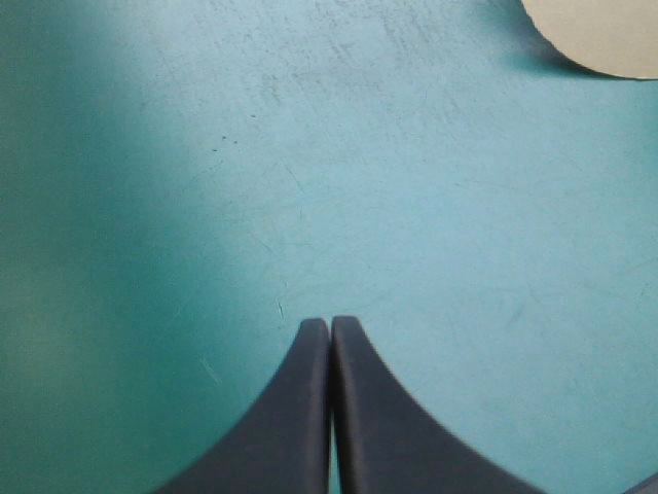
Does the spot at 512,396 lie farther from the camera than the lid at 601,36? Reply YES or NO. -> NO
